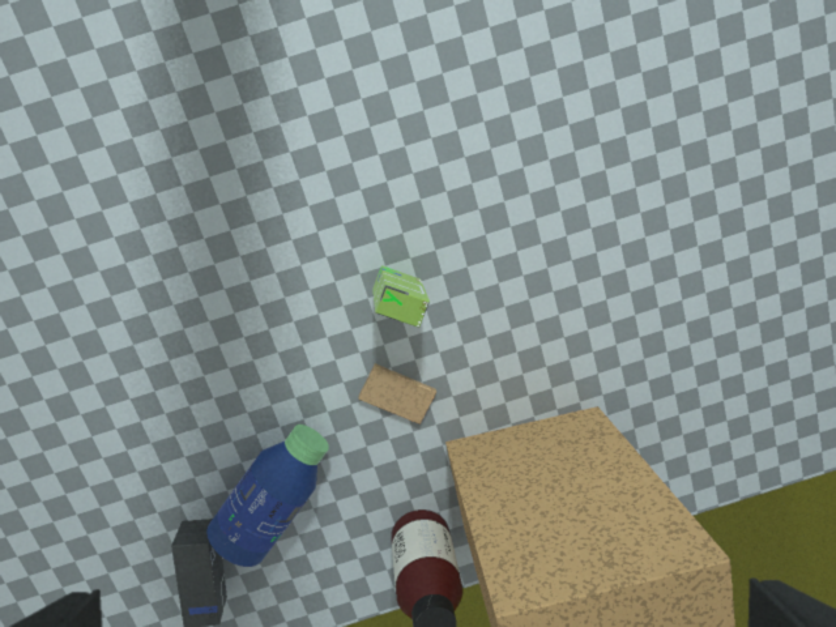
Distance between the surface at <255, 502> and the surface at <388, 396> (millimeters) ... 123
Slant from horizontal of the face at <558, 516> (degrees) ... 90
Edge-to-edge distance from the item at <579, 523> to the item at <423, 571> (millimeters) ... 12
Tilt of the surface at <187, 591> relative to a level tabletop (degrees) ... 0
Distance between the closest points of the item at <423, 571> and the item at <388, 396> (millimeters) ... 80
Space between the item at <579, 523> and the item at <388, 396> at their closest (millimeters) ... 29
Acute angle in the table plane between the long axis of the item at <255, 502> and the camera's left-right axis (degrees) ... 54
